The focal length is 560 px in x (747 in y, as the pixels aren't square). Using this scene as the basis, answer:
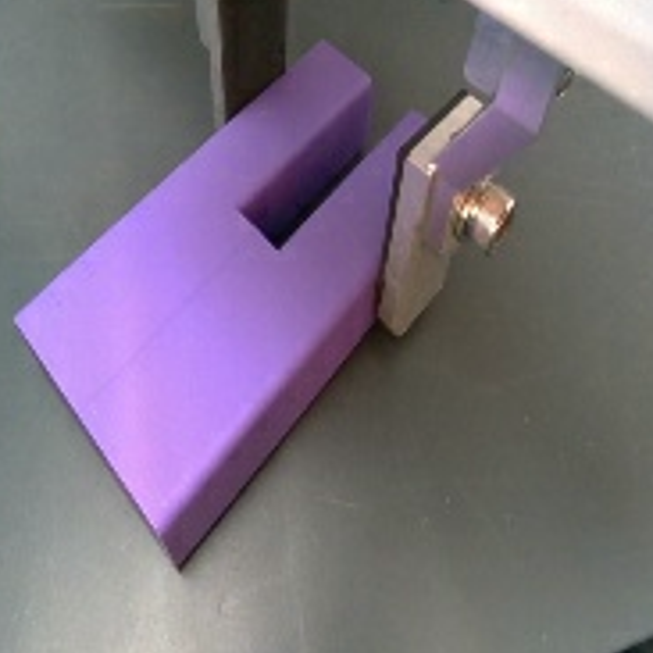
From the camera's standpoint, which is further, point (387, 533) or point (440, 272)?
point (440, 272)

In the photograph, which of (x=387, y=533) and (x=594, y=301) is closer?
(x=387, y=533)

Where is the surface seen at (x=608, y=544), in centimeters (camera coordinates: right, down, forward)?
(6.0, 3.5, 12.4)

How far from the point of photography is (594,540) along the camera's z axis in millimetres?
124

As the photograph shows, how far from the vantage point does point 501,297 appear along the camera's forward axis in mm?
150

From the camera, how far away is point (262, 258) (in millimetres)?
138

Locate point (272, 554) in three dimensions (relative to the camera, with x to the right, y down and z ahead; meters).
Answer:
(-0.011, 0.037, 0.119)

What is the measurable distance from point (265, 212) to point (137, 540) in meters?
0.074

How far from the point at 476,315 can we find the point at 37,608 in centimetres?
11.4

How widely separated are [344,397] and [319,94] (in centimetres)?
7.1

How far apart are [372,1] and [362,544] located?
146 mm

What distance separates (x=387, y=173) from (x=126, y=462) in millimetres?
88

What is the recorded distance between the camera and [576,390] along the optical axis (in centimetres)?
13.9

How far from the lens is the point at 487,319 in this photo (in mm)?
147

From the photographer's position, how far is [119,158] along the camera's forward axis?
0.536 feet

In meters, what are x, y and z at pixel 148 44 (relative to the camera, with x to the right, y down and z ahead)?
(-0.061, -0.072, 0.186)

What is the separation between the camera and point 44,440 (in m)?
0.126

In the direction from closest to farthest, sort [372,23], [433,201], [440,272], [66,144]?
1. [433,201]
2. [440,272]
3. [66,144]
4. [372,23]

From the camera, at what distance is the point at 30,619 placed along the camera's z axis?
11.0cm

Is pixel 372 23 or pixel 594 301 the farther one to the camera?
pixel 372 23

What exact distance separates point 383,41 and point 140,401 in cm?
12.6

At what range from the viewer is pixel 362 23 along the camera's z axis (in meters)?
0.195

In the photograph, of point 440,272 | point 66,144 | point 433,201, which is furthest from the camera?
point 66,144
